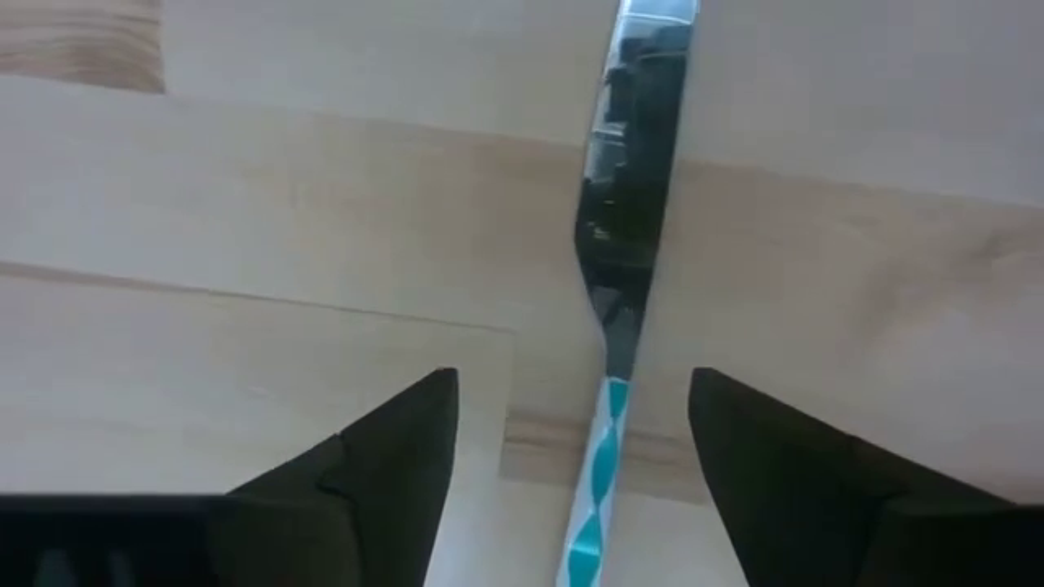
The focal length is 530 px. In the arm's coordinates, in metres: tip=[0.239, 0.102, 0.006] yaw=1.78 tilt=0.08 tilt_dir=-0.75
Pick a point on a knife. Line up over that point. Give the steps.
Knife: at (612, 353)
Where the gripper would land: (575, 342)
Gap right in the picture ≈ 0.009 m
Gap up in the picture ≈ -0.003 m
Picture right, in the arm's axes = (cos(yaw), sin(yaw)) = (cos(1.78), sin(1.78)) = (-0.208, 0.978)
Picture up, in the arm's axes = (-sin(yaw), cos(yaw)) = (-0.978, -0.208)
Move = gap right × picture right + gap up × picture up = 0.009 × (-0.208, 0.978) + (-0.003) × (-0.978, -0.208) = (0.001, 0.009) m
New position = tip + move = (0.239, 0.102) + (0.001, 0.009) = (0.240, 0.111) m
Distance to move = √(0.001² + 0.009²) = 0.009 m
Lined up already (within 0.02 m)? 0.009 < 0.02, so yes
